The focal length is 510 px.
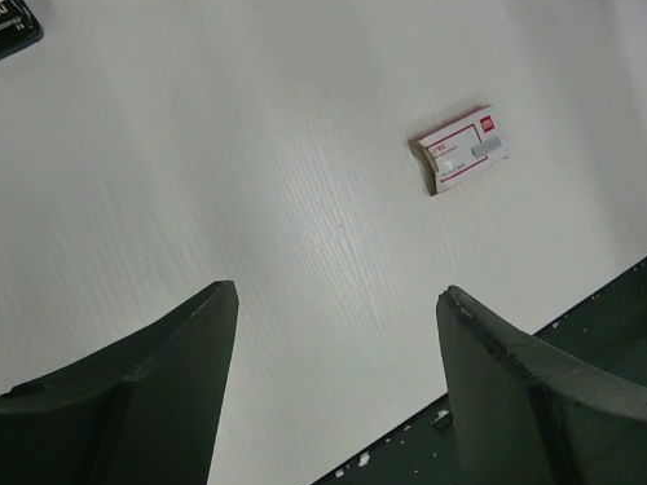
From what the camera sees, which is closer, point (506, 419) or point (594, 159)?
point (506, 419)

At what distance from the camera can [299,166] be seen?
0.307 metres

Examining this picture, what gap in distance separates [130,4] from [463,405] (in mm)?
259

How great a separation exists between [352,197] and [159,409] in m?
0.244

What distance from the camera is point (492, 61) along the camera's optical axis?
359 millimetres

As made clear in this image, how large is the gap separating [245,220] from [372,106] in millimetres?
111

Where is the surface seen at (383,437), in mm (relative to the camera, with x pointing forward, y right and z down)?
(340, 40, 131)

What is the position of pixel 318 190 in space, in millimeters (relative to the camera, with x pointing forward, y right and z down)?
(312, -3, -32)

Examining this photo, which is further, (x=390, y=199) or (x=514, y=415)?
(x=390, y=199)

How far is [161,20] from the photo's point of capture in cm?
27.2

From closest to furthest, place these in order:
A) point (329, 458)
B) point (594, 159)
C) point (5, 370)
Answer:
point (5, 370) → point (329, 458) → point (594, 159)

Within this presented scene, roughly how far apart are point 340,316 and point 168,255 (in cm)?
11.3

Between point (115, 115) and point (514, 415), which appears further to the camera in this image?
point (115, 115)

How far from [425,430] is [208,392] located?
266 mm

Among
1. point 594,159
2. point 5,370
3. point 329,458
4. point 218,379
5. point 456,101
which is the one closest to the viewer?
point 218,379

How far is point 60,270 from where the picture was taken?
0.260 m

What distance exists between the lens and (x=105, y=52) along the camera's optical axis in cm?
26.2

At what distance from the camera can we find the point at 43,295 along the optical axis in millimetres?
257

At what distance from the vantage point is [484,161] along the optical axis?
34.7 centimetres

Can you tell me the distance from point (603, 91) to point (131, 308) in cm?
39.2

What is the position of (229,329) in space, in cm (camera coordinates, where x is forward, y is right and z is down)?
(14.3, -2.6, 2.4)

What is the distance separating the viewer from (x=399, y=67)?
1.081 ft

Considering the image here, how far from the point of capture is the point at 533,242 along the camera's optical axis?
38.3cm
